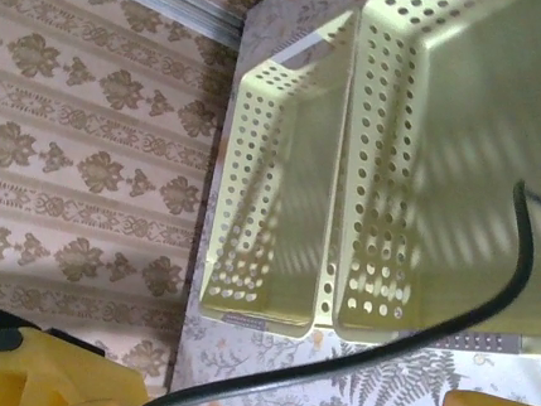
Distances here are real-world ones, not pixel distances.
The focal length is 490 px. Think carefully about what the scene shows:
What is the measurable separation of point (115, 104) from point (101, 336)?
37.1 cm

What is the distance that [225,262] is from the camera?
1.840 feet

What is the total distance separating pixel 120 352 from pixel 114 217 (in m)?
0.22

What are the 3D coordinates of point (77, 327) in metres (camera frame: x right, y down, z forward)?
(-0.295, 0.190, 0.745)

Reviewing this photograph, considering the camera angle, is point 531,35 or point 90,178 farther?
point 90,178

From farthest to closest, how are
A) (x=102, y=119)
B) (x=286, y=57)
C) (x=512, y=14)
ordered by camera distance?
(x=102, y=119) → (x=286, y=57) → (x=512, y=14)

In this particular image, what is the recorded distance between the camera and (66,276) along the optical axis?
2.437ft

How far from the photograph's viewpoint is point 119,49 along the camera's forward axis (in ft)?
2.68

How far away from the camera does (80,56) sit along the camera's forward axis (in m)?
0.78

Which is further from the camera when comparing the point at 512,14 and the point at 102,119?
the point at 102,119

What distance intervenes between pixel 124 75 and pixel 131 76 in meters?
0.01

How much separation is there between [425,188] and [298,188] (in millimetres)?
190

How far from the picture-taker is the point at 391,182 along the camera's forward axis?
410mm

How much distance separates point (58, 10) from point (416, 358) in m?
0.72

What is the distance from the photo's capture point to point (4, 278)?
0.70 metres

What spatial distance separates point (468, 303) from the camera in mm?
357

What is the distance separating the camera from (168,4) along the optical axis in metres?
0.85

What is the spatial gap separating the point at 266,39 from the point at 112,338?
52.5 cm

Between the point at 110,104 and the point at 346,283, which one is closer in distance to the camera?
the point at 346,283

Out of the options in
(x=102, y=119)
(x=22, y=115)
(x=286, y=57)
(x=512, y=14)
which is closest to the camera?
(x=512, y=14)

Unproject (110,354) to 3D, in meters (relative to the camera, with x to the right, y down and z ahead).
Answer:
(-0.254, 0.241, 0.770)

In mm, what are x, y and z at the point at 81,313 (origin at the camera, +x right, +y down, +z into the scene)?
(-291, 170, 750)

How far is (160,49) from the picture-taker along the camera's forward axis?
2.817ft
